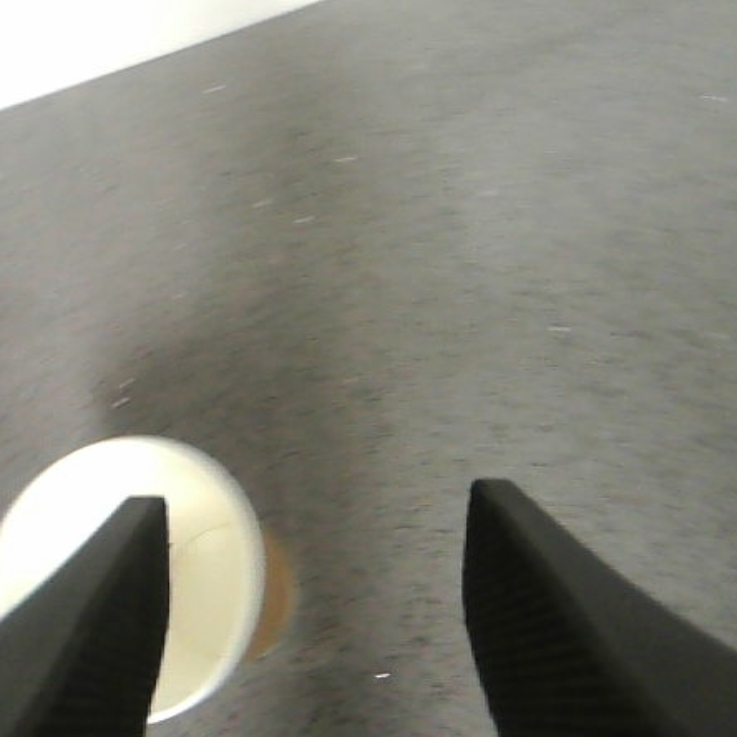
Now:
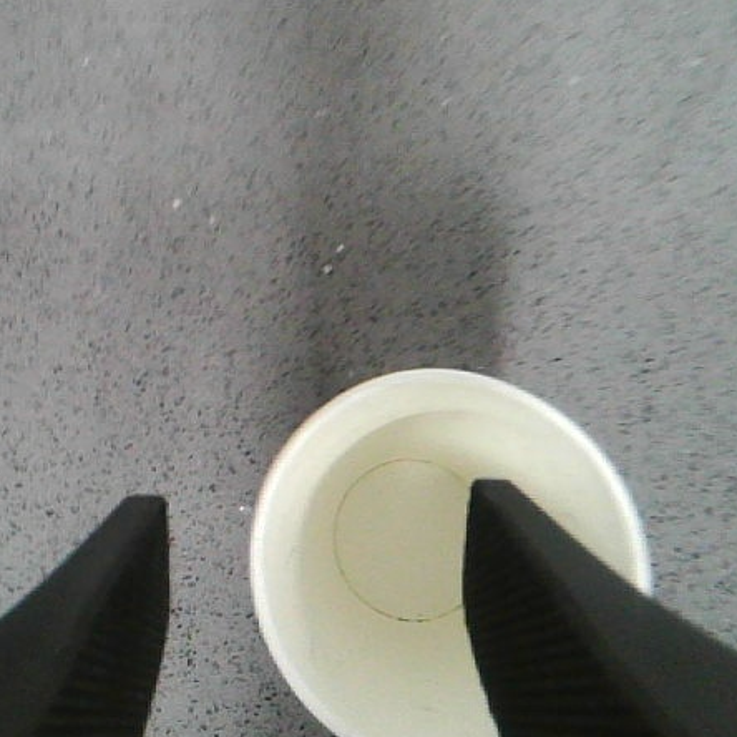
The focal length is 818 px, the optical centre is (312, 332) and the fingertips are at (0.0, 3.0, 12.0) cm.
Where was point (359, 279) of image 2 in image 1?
[146, 402]
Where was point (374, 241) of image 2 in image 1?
[150, 369]
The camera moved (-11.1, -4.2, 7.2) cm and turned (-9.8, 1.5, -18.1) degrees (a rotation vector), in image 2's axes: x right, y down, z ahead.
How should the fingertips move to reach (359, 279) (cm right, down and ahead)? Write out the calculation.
Match in image 1: (146, 402)
Lens distortion: small
Without the rotation = (146, 402) rotated by (9.8, -1.5, 18.1) degrees = (131, 205)
Shift in x = 131 − 359 = -228 px
Pixels from centre = 131 − 312 = -181 px
Depth = (focal length × move right − pixels from centre × move ahead) / shift = (818 × (-11.1) − (-181) × 7.2) / (-228) = (-9079.8 − (-1303.2)) / (-228) = -7776.6 / (-228) = 34.1 cm
Right of the camera = (x − centre x) × depth / focal length = (359 − 312) × 34.1 / 818 = 2.0 cm
Down from the camera = (y − centre y) × depth / focal length = (279 − 332) × 34.1 / 818 = -2.2 cm
From the fingertips = (right, down, depth) − fingertips = (2.0, -2.2, 34.1) − (0.0, 3.0, 12.0) = (2.0, -5.2, 22.1) cm
Between the fingers? no
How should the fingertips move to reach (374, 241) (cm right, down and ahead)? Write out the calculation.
Match in image 1: (150, 369)
Lens distortion: small
Without the rotation = (150, 369) rotated by (9.8, -1.5, 18.1) degrees = (144, 174)
Shift in x = 144 − 374 = -230 px
Pixels from centre = 144 − 312 = -168 px
Depth = (focal length × move right − pixels from centre × move ahead) / shift = (818 × (-11.1) − (-168) × 7.2) / (-230) = (-9079.8 − (-1209.6)) / (-230) = -7870.2 / (-230) = 34.2 cm
Right of the camera = (x − centre x) × depth / focal length = (374 − 312) × 34.2 / 818 = 2.6 cm
Down from the camera = (y − centre y) × depth / focal length = (241 − 332) × 34.2 / 818 = -3.8 cm
From the fingertips = (right, down, depth) − fingertips = (2.6, -3.8, 34.2) − (0.0, 3.0, 12.0) = (2.6, -6.8, 22.2) cm
Between the fingers? no
